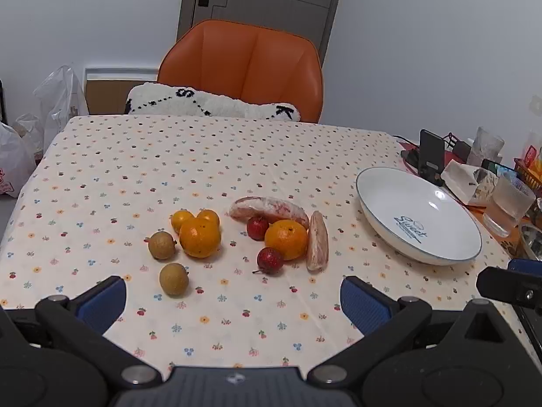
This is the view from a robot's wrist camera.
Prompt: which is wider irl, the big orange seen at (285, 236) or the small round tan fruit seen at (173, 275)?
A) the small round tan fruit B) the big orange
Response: B)

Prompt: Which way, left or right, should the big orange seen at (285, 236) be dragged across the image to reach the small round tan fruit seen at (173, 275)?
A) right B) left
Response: B)

